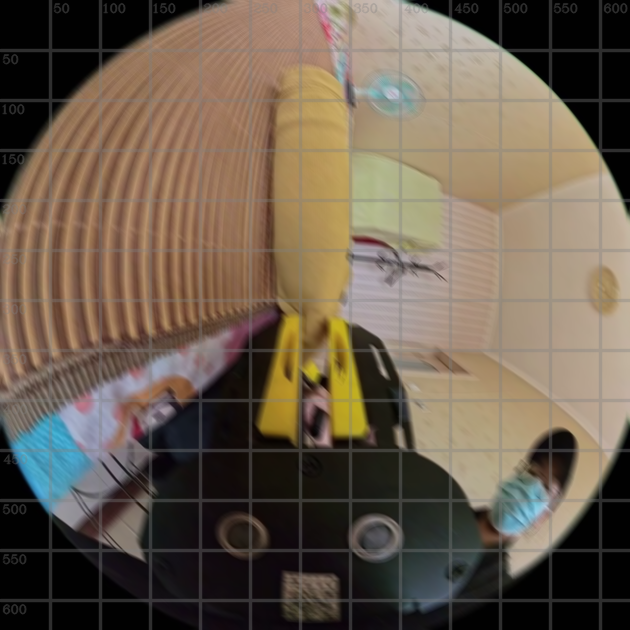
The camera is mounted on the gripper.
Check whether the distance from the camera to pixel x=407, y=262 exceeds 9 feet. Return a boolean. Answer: False
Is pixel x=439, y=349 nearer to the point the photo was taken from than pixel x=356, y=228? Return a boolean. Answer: False
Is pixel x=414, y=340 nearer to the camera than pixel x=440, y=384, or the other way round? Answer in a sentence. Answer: Between pixel x=440, y=384 and pixel x=414, y=340, the one closer to the camera is pixel x=440, y=384.
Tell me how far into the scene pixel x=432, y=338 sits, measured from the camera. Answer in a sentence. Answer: The range from the camera to pixel x=432, y=338 is 8.3 feet.
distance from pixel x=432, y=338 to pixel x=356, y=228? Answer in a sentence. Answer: The vector from pixel x=432, y=338 to pixel x=356, y=228 has a length of 6.4 feet.
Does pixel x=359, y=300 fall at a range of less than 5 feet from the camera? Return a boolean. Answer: False
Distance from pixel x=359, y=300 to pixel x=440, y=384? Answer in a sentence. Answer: Between pixel x=440, y=384 and pixel x=359, y=300, the distance is 5.0 feet.
